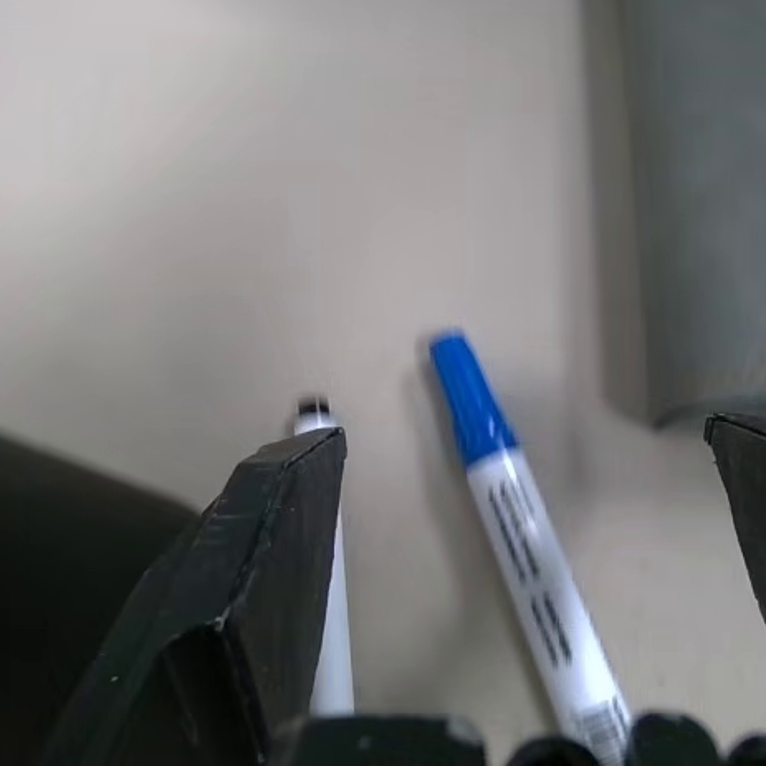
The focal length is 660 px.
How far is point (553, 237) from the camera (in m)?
0.17
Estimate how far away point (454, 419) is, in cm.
15.3
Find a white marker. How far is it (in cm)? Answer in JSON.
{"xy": [553, 616], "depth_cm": 13.5}
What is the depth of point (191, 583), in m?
0.06
